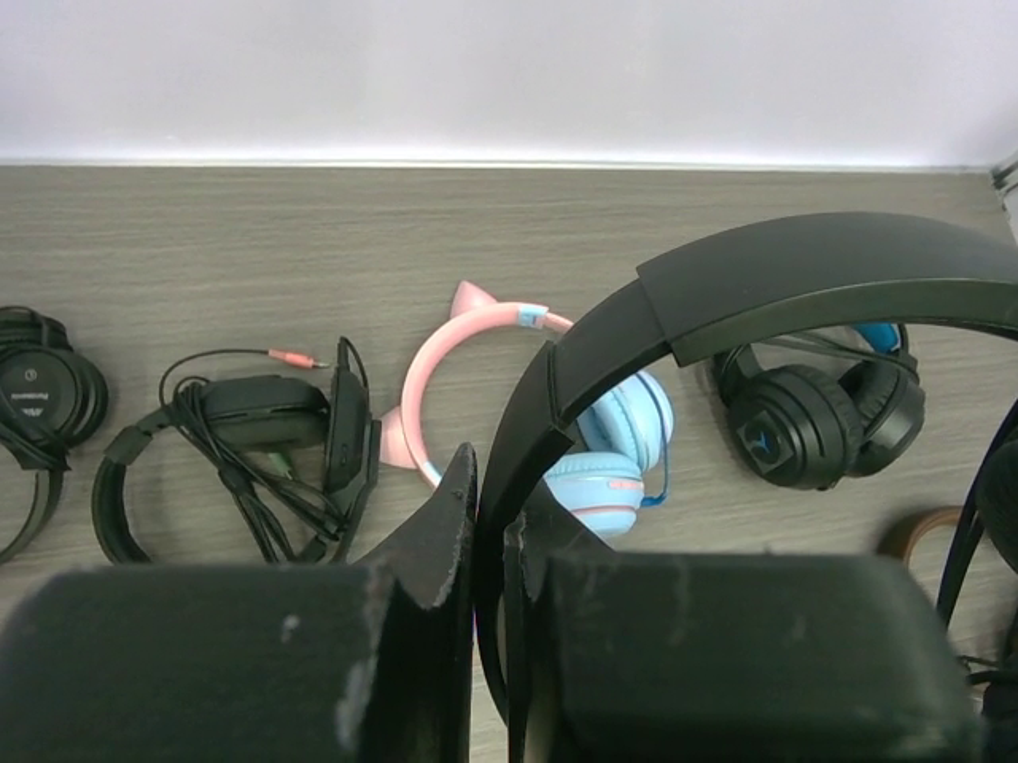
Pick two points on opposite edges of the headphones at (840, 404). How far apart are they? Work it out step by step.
Actual span ≈ 14.9 cm
Opposite edges: (728, 429), (920, 388)
Span in pixels = √((920 − 728)² + (429 − 388)²) = 196 px
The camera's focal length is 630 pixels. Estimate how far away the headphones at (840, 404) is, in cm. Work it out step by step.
Distance from the camera = focal length × actual span ÷ span in pixels = 630 × 14.9 ÷ 196 = 47.9 cm
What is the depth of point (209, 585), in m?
0.033
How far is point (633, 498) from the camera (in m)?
0.440
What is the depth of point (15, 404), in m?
0.390
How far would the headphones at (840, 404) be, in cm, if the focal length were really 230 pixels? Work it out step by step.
Distance from the camera = focal length × actual span ÷ span in pixels = 230 × 14.9 ÷ 196 = 17.5 cm
